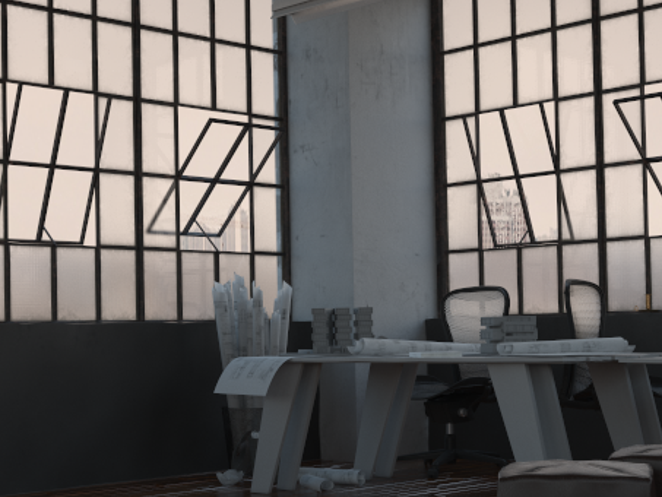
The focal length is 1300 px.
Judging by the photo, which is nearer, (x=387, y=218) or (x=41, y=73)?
(x=41, y=73)

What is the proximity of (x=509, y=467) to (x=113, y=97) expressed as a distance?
4441 millimetres

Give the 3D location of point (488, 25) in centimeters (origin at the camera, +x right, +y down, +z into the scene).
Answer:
(103, -146, 862)

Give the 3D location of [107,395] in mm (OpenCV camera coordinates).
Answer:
(-1255, 824, 7197)

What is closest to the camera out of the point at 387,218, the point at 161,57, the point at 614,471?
the point at 614,471

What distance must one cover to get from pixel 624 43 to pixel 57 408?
3975mm

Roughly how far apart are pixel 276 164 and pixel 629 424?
3.42 metres

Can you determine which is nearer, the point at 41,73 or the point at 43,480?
the point at 43,480

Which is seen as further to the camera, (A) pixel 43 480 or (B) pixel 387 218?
(B) pixel 387 218

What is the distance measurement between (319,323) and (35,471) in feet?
5.61

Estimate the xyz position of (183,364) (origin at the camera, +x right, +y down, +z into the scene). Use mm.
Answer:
(-872, 686, 7599)

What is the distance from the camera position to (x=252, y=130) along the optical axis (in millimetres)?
8093

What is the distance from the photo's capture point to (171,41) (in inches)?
317

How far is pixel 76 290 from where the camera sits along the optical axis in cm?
742

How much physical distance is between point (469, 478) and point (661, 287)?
1646mm

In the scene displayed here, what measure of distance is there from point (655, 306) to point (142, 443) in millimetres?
3099

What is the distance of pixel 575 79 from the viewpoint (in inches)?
320

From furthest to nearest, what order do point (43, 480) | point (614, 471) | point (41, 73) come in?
point (41, 73), point (43, 480), point (614, 471)

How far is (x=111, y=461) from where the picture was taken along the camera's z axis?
719 centimetres

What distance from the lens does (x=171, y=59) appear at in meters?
8.04

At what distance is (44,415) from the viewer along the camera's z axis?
690cm

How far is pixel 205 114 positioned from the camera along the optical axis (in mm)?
22819

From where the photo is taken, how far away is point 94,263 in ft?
24.7
